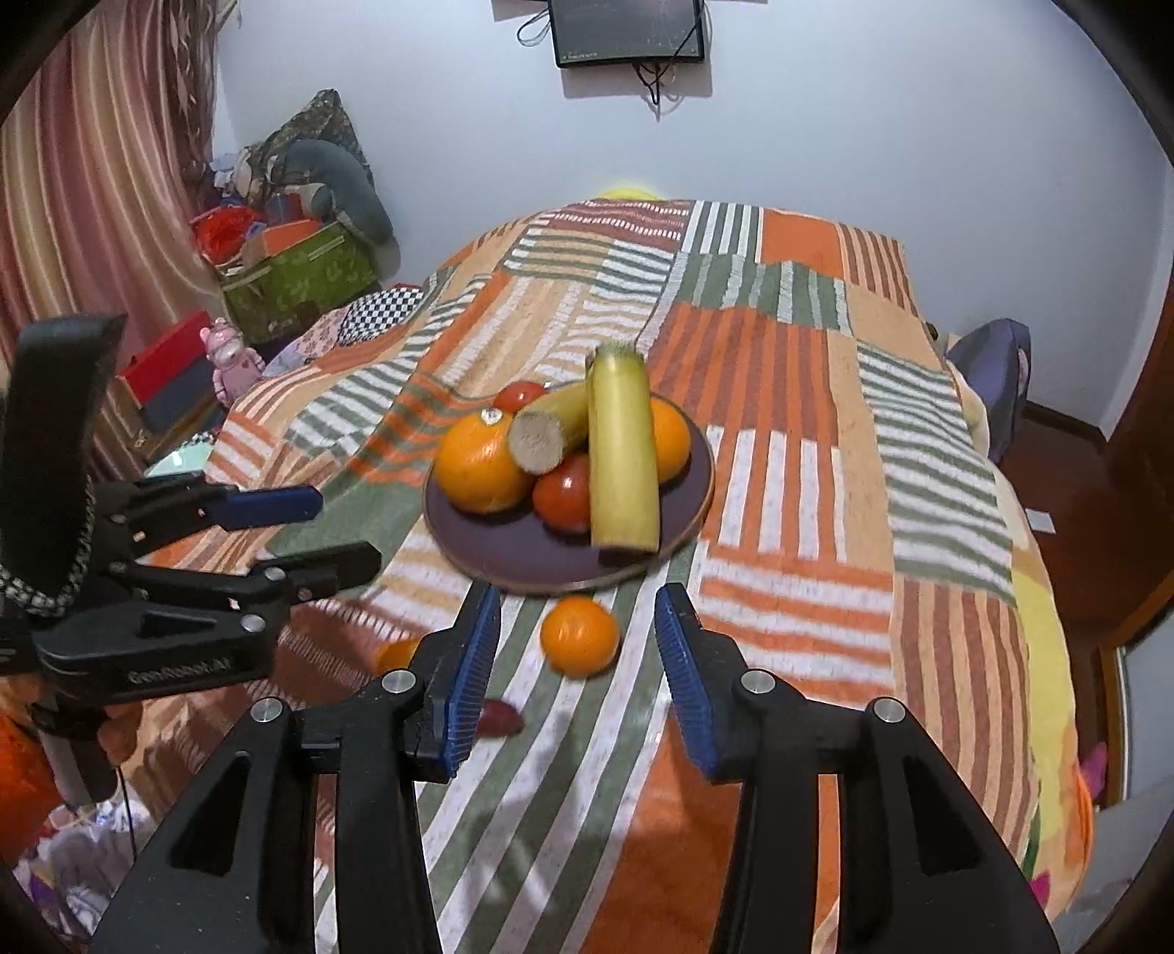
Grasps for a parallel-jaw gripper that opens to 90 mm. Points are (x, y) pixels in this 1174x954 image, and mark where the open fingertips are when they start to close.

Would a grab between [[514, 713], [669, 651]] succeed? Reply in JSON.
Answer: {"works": false, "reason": "slips"}

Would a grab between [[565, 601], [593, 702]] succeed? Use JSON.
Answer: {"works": true}

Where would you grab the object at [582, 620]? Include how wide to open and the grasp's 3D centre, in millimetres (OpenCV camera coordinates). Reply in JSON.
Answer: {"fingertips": [[522, 661], [639, 635]], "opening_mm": 59, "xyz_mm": [4, 79, 211]}

